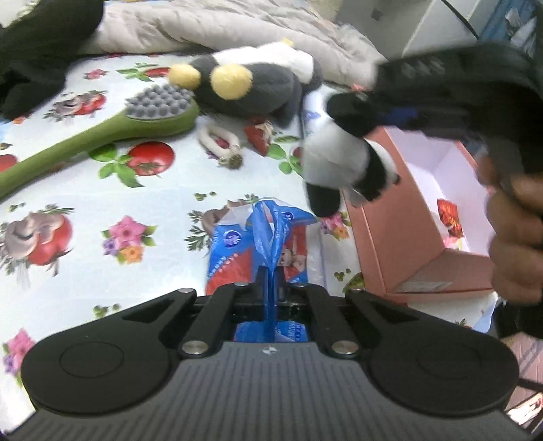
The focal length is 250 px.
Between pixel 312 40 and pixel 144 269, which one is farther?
pixel 312 40

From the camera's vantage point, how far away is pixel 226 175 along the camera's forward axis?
322mm

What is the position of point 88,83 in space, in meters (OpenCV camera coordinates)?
(-0.355, -0.253, 0.350)

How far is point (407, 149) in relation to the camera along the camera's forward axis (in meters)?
0.490

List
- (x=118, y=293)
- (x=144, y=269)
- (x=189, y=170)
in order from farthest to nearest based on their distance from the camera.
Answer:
(x=189, y=170)
(x=144, y=269)
(x=118, y=293)

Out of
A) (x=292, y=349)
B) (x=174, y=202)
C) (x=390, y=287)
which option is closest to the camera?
(x=292, y=349)

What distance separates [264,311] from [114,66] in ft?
1.937

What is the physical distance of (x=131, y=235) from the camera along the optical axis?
0.232 m

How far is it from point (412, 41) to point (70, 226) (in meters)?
2.153

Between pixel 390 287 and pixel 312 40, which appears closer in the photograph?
pixel 390 287

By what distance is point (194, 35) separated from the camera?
475 millimetres

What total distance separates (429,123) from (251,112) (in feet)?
0.900

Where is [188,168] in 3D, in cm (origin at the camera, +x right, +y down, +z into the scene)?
(-10.4, -5.8, 30.9)

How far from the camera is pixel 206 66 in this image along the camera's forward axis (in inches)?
13.26

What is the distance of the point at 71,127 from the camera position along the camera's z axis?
28.2 cm

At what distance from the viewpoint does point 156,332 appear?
2.41 inches

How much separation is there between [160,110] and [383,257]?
13.15 inches

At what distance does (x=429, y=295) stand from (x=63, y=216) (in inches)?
17.41

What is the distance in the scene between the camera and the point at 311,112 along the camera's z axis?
0.412m

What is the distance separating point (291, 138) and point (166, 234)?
0.271 m

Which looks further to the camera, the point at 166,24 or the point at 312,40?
the point at 312,40

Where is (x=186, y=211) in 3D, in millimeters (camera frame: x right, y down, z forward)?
(-93, -3, 272)

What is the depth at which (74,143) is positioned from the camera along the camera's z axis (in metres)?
0.245
